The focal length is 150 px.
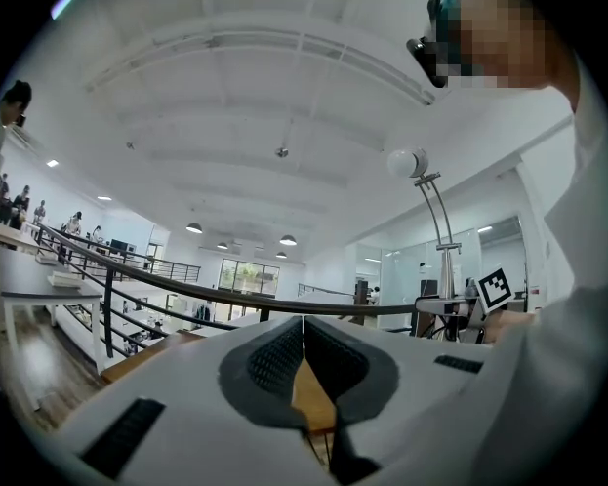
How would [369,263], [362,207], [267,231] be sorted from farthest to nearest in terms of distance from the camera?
1. [267,231]
2. [369,263]
3. [362,207]

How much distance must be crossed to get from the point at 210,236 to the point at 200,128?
561.5 centimetres

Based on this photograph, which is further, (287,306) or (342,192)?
(342,192)

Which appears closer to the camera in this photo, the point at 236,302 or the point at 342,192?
the point at 236,302

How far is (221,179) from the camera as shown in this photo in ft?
12.522

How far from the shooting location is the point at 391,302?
377.0cm

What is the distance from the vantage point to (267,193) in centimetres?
439.6

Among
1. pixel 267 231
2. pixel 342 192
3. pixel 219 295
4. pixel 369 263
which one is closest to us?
pixel 219 295

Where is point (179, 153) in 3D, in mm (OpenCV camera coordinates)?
(-3191, -2312, 2755)

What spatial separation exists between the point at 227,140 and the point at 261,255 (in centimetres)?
525.8

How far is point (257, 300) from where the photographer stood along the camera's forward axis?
893 millimetres

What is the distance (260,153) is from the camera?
2939 mm

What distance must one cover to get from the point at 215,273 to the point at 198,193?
4027 mm

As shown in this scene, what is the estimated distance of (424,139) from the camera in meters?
1.374

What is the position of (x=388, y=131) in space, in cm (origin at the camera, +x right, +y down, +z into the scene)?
(147.4, -194.8, 200.0)

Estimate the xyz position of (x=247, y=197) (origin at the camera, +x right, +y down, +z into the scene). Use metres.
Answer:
(-1.839, -1.486, 4.514)

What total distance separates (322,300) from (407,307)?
1.589m

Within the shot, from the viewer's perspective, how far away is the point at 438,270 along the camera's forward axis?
103.67 inches

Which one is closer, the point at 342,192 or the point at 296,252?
the point at 342,192

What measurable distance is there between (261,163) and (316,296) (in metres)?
3.210

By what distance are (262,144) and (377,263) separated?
4749 millimetres

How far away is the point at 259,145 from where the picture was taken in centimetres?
273.2

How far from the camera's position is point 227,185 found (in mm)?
4129
